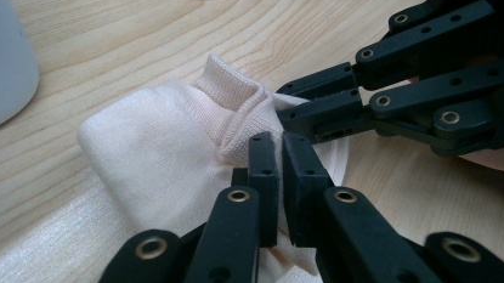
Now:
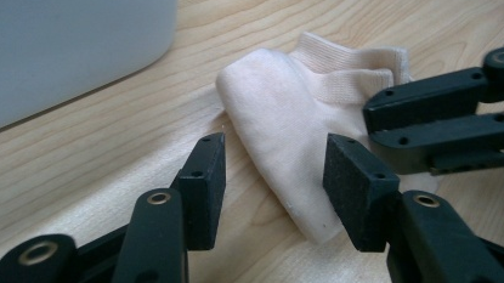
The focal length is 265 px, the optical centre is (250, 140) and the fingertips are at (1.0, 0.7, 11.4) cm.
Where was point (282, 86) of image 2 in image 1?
[165, 137]
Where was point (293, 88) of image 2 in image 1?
[180, 137]
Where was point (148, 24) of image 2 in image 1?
out of view
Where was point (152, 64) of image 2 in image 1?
[9, 122]
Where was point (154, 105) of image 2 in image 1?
[8, 177]
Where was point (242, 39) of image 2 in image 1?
[139, 72]
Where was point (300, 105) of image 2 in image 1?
[189, 157]
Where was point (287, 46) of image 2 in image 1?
[194, 75]
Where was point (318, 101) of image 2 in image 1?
[216, 148]
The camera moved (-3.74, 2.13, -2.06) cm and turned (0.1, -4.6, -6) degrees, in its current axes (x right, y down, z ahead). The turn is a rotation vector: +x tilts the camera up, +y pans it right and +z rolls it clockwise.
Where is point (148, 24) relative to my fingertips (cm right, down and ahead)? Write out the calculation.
Match in image 1: out of view, so can't triangulate
Depth by eye ≈ 11.4 cm
Right of the camera = (x − centre x) × depth ÷ focal length = (148 − 250) × 11.4 ÷ 265 = -4.4 cm
Down from the camera = (y − centre y) × depth ÷ focal length = (24 − 140) × 11.4 ÷ 265 = -5.0 cm
From the fingertips = (right, down, depth) − fingertips = (-4.4, -5.0, 11.4) − (1.0, 0.7, 11.4) = (-5.4, -5.7, 0.0) cm
Between the fingers? no
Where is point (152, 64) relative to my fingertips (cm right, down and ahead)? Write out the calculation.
Match in image 1: (9, 122)
Lens distortion: small
Without the rotation = (9, 122) rotated by (-0.1, 4.6, 6) degrees = (48, 101)
Shift in x = 48 − 152 = -104 px
Pixels from centre = 48 − 250 = -202 px
Depth = (focal length × move right − pixels from centre × move ahead) ÷ shift = (265 × (-3.74) − (-202) × (-2.06)) ÷ (-104) = (-991.1 − 416.12) ÷ (-104) = -1407.22 ÷ (-104) = 13.5 cm
Right of the camera = (x − centre x) × depth ÷ focal length = (152 − 250) × 13.5 ÷ 265 = -5.0 cm
Down from the camera = (y − centre y) × depth ÷ focal length = (64 − 140) × 13.5 ÷ 265 = -3.9 cm
From the fingertips = (right, down, depth) − fingertips = (-5.0, -3.9, 13.5) − (1.0, 0.7, 11.4) = (-6.0, -4.6, 2.1) cm
Between the fingers? no
